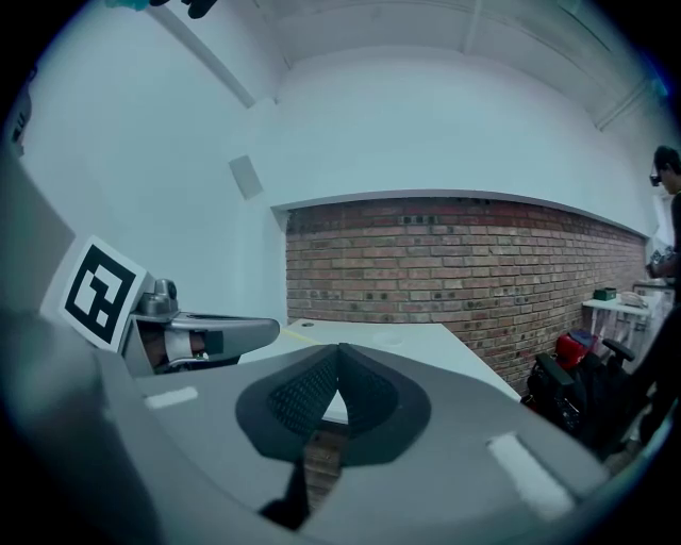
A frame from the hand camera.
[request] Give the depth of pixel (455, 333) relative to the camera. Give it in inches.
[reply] Close to 29.7 in.
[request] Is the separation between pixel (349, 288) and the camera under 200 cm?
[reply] Yes.
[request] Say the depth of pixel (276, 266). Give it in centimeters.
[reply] Pixel (276, 266) sits about 90.5 cm away.
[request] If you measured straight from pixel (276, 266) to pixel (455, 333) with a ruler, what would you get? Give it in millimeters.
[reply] Just about 1100 mm.
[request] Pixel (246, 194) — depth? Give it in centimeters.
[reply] It's about 81.5 cm away.
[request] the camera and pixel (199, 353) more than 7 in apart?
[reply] No.
